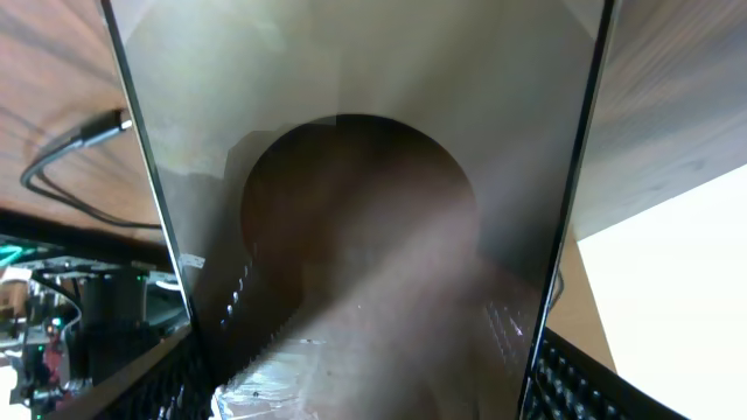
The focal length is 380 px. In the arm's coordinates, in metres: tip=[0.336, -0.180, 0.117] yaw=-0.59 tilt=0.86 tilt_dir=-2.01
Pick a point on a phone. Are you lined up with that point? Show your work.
Phone: pixel (374, 235)
Going straight down, the gripper lands at: (371, 344)
Gap right in the picture ≈ 0.005 m
Gap up in the picture ≈ 0.027 m
Picture right, in the arm's axes = (cos(yaw), sin(yaw)) = (cos(-0.59), sin(-0.59)) = (0.831, -0.556)
Picture up, in the arm's axes = (-sin(yaw), cos(yaw)) = (0.556, 0.831)
Move = gap right × picture right + gap up × picture up = 0.005 × (0.831, -0.556) + 0.027 × (0.556, 0.831) = (0.019, 0.020) m
Goal = tip + move = (0.336, -0.180) + (0.019, 0.020) = (0.355, -0.160) m
Length of the move = √(0.019² + 0.020²) = 0.028 m
Lined up (within 0.02 m)? 0.028 ≥ 0.02, so no
